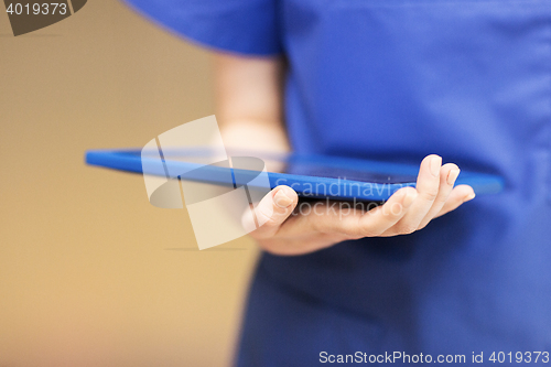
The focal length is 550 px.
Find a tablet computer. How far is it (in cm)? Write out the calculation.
Pixel: (288, 171)
Opposite edges: (86, 158), (503, 187)
Apparent size = sqrt((503 - 86)^2 + (187 - 158)^2) = 418 px
Real size: about 25.0 cm
Depth = focal length * real size / apparent size = 550 * 25.0 / 418 = 32.9 cm
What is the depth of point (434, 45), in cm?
42.1
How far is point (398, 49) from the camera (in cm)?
43.0
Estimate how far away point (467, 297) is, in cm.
43.4
